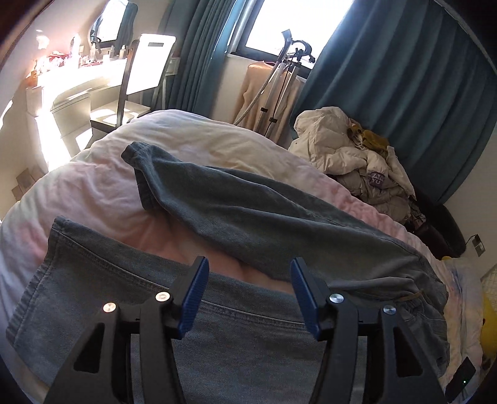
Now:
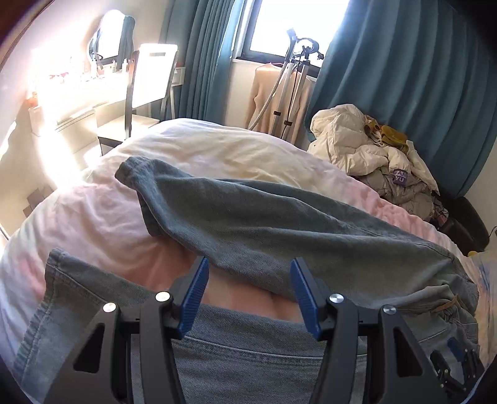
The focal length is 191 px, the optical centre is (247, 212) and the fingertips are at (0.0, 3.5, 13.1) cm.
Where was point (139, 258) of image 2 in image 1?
[133, 227]
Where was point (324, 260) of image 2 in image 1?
[289, 240]
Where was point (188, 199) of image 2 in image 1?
[178, 179]
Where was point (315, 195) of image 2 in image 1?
[287, 186]
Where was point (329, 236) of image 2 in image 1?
[294, 220]
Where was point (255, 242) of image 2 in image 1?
[230, 217]
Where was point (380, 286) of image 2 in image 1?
[341, 269]
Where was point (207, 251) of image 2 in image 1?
[190, 221]
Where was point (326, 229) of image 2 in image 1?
[292, 214]
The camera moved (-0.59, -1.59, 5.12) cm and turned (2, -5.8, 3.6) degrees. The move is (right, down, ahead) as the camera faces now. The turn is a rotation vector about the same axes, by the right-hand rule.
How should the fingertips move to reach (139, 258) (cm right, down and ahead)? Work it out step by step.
In image 1: (133, 227)
Lens distortion: too large to triangulate
Depth by eye: about 19.4 cm
Right of the camera: about -12.7 cm
Down from the camera: about 5.5 cm
Offset = (right, down, depth) - fingertips = (-12.7, 5.5, 19.4) - (0.0, 3.5, 13.1) = (-12.7, 2.0, 6.3) cm
Between the fingers? no
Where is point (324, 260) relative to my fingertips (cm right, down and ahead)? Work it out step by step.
In image 1: (289, 240)
Lens distortion: too large to triangulate
Depth by eye: about 22.0 cm
Right of the camera: about 9.6 cm
Down from the camera: about 6.1 cm
Offset = (right, down, depth) - fingertips = (9.6, 6.1, 22.0) - (0.0, 3.5, 13.1) = (9.6, 2.6, 8.9) cm
Between the fingers? no
